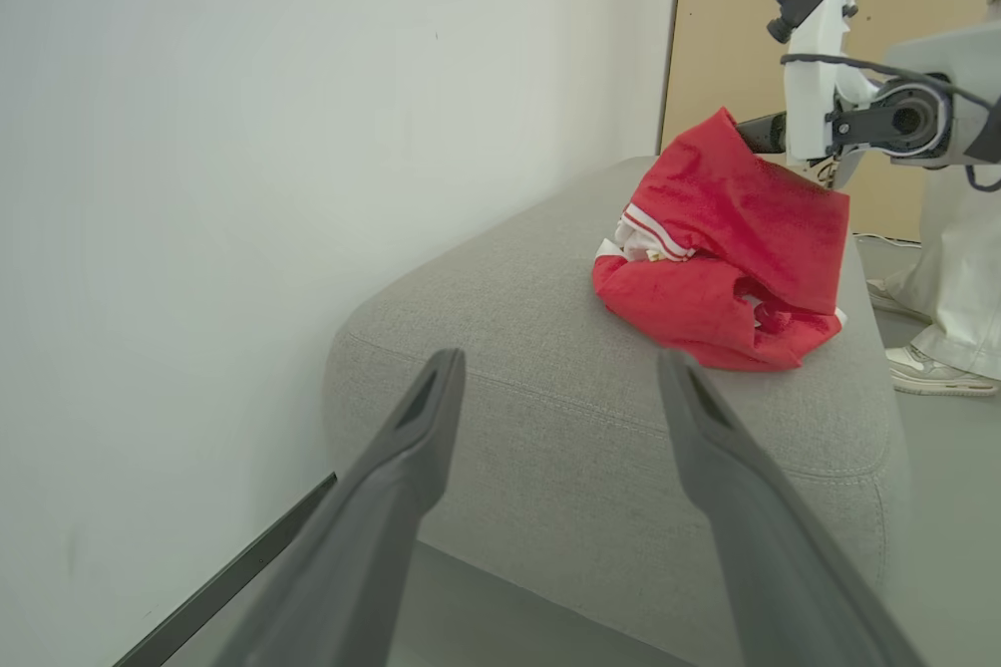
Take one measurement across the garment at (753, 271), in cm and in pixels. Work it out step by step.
True span: about 20.6 cm
Endpoints: (638, 189), (838, 331)
Span in pixels = sqrt((838 - 638)^2 + (331 - 189)^2) = 245 px
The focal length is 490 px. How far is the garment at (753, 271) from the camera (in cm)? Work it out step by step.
Distance from the camera = focal length * true span / span in pixels = 490 * 20.6 / 245 = 41.2 cm
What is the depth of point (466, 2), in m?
0.68
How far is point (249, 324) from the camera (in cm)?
51.3
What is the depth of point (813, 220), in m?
0.36
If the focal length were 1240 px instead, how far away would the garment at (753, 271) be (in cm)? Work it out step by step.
Distance from the camera = focal length * true span / span in pixels = 1240 * 20.6 / 245 = 104.3 cm
